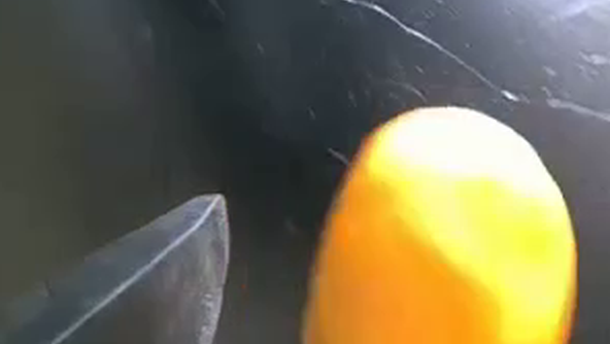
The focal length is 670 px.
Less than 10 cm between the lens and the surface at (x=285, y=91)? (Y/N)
N
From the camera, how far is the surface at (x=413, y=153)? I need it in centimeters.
approximately 12.6 cm
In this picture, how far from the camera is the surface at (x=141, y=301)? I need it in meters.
approximately 0.081 m
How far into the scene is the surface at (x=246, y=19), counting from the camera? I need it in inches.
approximately 8.7 in
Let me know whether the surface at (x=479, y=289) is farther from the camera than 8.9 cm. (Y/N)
Y
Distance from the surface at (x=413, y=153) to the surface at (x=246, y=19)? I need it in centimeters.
approximately 11.2 cm
